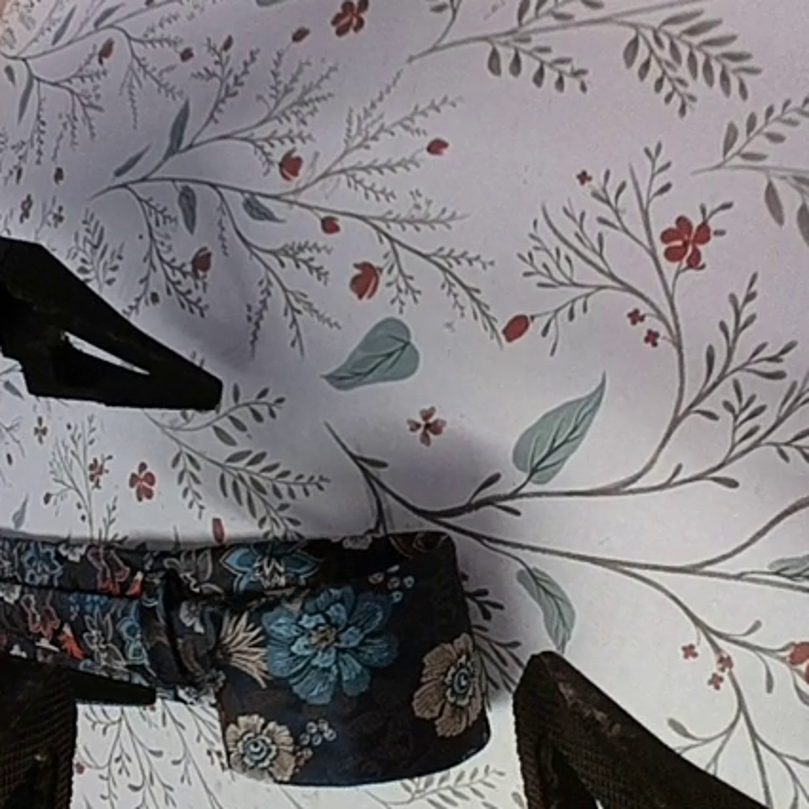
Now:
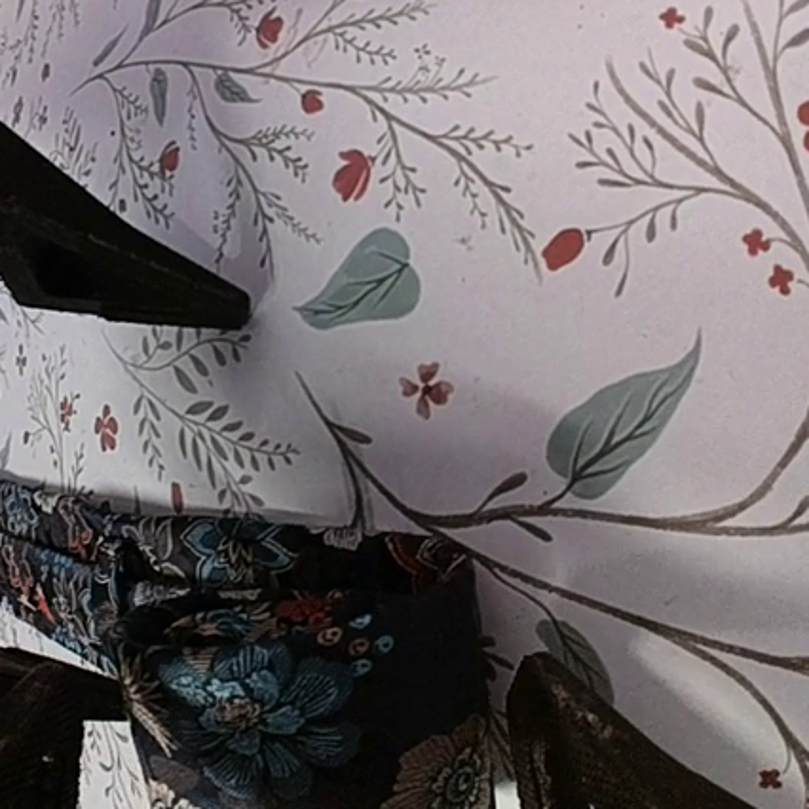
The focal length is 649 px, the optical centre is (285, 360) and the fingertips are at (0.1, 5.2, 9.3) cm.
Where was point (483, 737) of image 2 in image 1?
[473, 651]
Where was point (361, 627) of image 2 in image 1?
[394, 571]
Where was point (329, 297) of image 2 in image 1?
[350, 367]
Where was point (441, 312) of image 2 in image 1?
[435, 373]
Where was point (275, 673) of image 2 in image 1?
[344, 604]
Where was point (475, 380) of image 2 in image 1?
[461, 416]
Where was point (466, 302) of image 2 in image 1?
[452, 366]
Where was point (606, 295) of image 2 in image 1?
[545, 355]
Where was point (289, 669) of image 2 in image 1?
[353, 601]
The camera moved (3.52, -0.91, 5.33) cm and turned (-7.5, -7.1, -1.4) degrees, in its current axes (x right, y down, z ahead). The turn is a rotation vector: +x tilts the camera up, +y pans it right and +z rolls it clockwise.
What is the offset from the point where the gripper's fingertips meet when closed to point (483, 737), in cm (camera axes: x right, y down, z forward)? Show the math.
Same point in image 1: (473, 651)
Lens distortion: noticeable, but triangulation still works here
With the camera's turn undone = (473, 651) rotated by (7.5, 7.1, 1.4) degrees = (546, 569)
Disparity in y = 569 - 737 = -168 px
Pixels from centre = 569 - 360 = 209 px
Depth = (focal length * move down - pixels from centre * move ahead) / disparity = (649 * (-0.91) - 209 * 5.33) / (-168) = (-590.59 - 1113.97) / (-168) = -1704.56 / (-168) = 10.1 cm
Right of the camera: about 3.6 cm
Down from the camera: about 6.9 cm
Offset = (right, down, depth) - fingertips = (3.6, 6.9, 10.1) - (0.1, 5.2, 9.3) = (3.5, 1.7, 0.8) cm
Would closing now pinch that exact spot? no
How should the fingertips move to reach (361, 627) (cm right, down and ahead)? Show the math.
Same point in image 1: (394, 571)
Lens distortion: noticeable, but triangulation still works here
With the camera's turn undone = (394, 571) rotated by (7.5, 7.1, 1.4) degrees = (470, 488)
Disparity in y = 488 - 627 = -139 px
Pixels from centre = 488 - 360 = 128 px
Depth = (focal length * move down - pixels from centre * move ahead) / disparity = (649 * (-0.91) - 128 * 5.33) / (-139) = (-590.59 - 682.24) / (-139) = -1272.83 / (-139) = 9.2 cm
Right of the camera: about 1.1 cm
Down from the camera: about 4.0 cm
Offset = (right, down, depth) - fingertips = (1.1, 4.0, 9.2) - (0.1, 5.2, 9.3) = (1.0, -1.2, -0.1) cm
Would closing now pinch that exact spot? maybe
